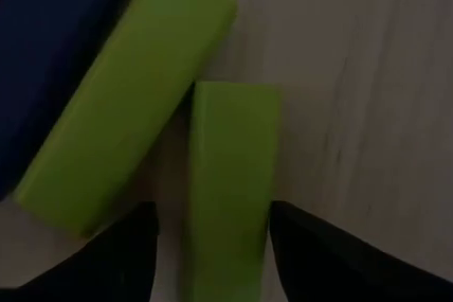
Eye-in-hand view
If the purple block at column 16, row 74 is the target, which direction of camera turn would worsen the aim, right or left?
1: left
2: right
2: right
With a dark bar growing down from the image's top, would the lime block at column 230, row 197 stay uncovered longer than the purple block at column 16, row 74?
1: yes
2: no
1: yes
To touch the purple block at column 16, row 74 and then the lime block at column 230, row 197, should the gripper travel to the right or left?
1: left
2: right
2: right
